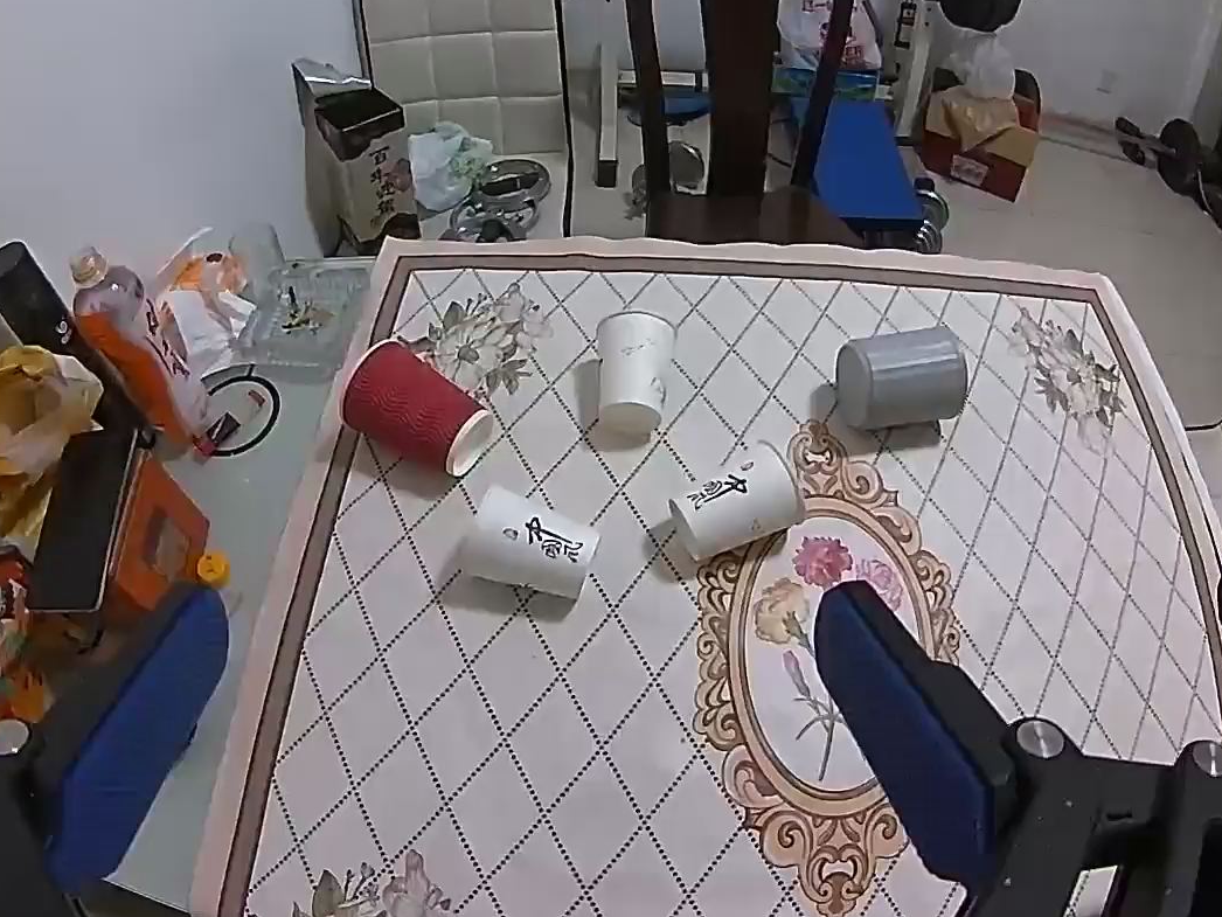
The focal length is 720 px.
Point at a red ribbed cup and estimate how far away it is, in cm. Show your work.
Location: (412, 407)
Edge pixels: (386, 452), (444, 376)
Span in the image = sqrt((444 - 386)^2 + (452 - 376)^2) = 96 px
True span ≈ 8.0 cm
Distance from the camera = focal length * true span / span in the image = 720 * 8.0 / 96 = 60.0 cm
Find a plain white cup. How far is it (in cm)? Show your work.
Location: (630, 369)
Edge pixels: (632, 446), (636, 311)
Span in the image = sqrt((636 - 632)^2 + (446 - 311)^2) = 135 px
True span ≈ 11.7 cm
Distance from the camera = focal length * true span / span in the image = 720 * 11.7 / 135 = 62.4 cm
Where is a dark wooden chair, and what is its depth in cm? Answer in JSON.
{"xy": [731, 75], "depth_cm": 117.2}
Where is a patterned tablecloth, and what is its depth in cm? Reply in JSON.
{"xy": [511, 751], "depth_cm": 45.1}
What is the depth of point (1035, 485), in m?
0.53
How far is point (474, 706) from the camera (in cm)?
47.6
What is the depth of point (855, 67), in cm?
180.2
